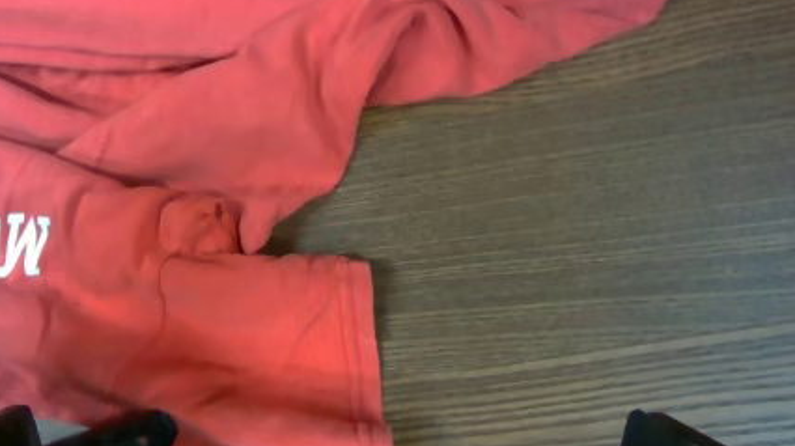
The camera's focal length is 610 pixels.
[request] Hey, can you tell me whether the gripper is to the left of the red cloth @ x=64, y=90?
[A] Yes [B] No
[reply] B
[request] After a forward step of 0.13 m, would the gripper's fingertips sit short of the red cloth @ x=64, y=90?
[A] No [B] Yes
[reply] B
